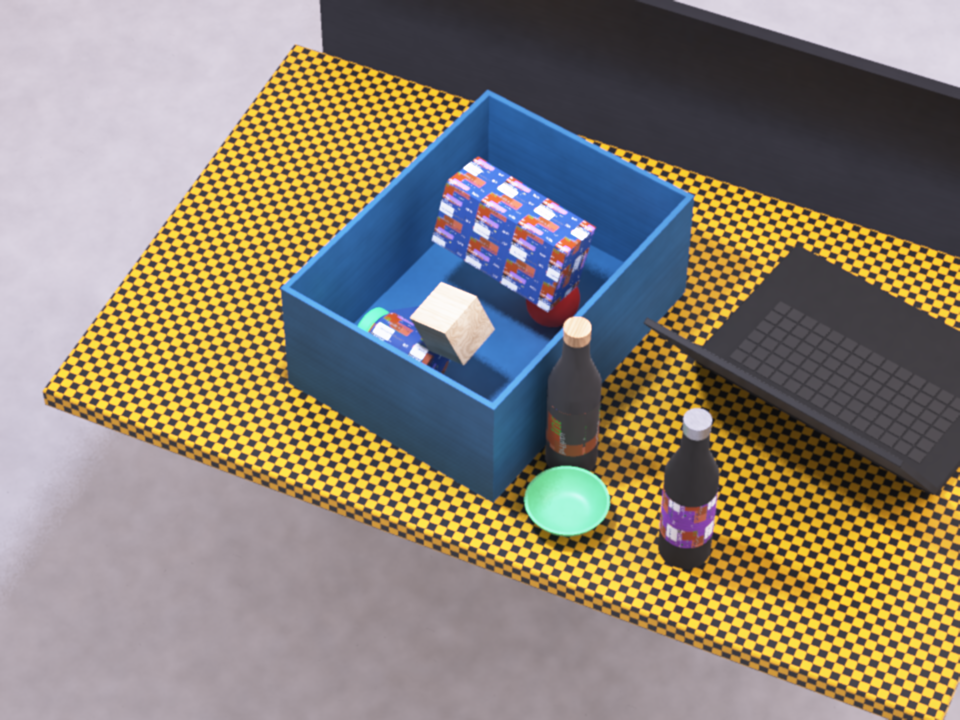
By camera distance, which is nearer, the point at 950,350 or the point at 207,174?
the point at 950,350

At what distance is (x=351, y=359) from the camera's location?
9.822ft

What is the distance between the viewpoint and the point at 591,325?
3.002 meters

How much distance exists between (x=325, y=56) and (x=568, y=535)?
85.6 centimetres

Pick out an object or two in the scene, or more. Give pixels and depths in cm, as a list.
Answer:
- bowl (567,501): 300.2 cm
- box (513,233): 304.4 cm

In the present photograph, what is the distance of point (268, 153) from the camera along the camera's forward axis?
3.364 meters

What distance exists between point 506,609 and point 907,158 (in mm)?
979

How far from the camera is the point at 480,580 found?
390.5 cm

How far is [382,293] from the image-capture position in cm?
320.2

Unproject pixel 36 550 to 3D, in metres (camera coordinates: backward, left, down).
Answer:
(-3.938, 0.664, 0.285)

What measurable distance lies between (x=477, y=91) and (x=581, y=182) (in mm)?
412

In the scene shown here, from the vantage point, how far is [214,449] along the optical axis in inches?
120.27

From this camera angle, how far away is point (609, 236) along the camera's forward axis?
10.578 feet

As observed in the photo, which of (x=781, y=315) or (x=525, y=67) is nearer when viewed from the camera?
(x=781, y=315)

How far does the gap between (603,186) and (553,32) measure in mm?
328

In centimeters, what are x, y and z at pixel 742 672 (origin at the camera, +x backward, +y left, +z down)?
(-380.2, -38.0, 45.2)

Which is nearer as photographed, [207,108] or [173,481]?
[173,481]

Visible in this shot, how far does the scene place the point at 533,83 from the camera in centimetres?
349.4
